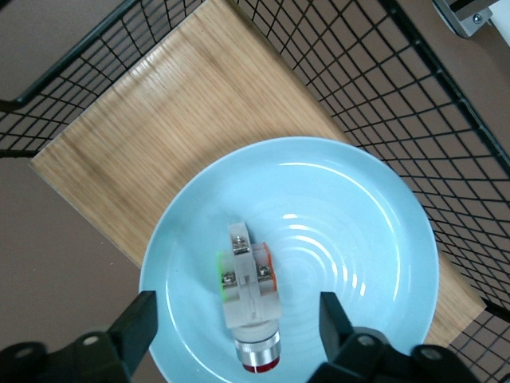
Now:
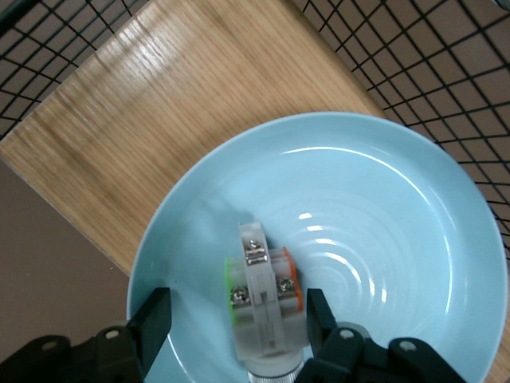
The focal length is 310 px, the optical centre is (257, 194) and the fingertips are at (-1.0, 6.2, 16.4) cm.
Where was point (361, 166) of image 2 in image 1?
[326, 178]
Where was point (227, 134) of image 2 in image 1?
[219, 152]
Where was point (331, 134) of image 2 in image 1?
[302, 153]
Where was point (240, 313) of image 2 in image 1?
[229, 292]
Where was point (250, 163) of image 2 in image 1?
[237, 175]
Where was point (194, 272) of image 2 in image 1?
[192, 262]
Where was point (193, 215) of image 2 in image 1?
[191, 216]
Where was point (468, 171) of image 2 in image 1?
[407, 183]
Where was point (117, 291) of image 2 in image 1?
[126, 279]
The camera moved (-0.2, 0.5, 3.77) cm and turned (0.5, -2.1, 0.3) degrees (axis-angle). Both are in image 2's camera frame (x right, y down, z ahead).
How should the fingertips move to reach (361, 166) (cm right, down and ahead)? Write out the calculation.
Same point in image 1: (326, 178)
Lens distortion: small
With the camera's turn undone = (326, 178) rotated by (-0.5, 2.1, -0.3) degrees = (338, 180)
Shift in x = 338 - 361 = -23 px
Pixels from centre = 338 - 257 = 81 px
Depth = (focal length * move right - pixels from centre * move ahead) / shift = (310 * (-0.2) - 81 * 3.77) / (-23) = (-62 - 305.37) / (-23) = -367.37 / (-23) = 16.0 cm
Right of the camera = (x - centre x) * depth / focal length = (361 - 257) * 16.0 / 310 = 5.4 cm
Down from the camera = (y - centre y) * depth / focal length = (166 - 194) * 16.0 / 310 = -1.4 cm
Offset = (right, down, depth) - fingertips = (5.4, -1.4, 16.0) - (-1.0, 6.2, 16.4) = (6.4, -7.6, -0.4) cm
Between the fingers? no
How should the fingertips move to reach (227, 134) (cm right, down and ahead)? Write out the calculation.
Same point in image 1: (219, 152)
Lens distortion: small
With the camera's turn undone = (219, 152) rotated by (-0.5, 2.1, -0.3) degrees = (230, 155)
Shift in y = 155 - 134 = 21 px
Pixels from centre = 155 - 194 = -39 px
Depth = (focal length * move down - pixels from centre * move ahead) / shift = (310 * 0.5 - (-39) * 3.77) / 21 = (155 - (-147.03)) / 21 = 302.03 / 21 = 14.4 cm
Right of the camera = (x - centre x) * depth / focal length = (227 - 257) * 14.4 / 310 = -1.4 cm
Down from the camera = (y - centre y) * depth / focal length = (134 - 194) * 14.4 / 310 = -2.8 cm
Offset = (right, down, depth) - fingertips = (-1.4, -2.8, 14.4) - (-1.0, 6.2, 16.4) = (-0.4, -9.0, -2.0) cm
Between the fingers? no
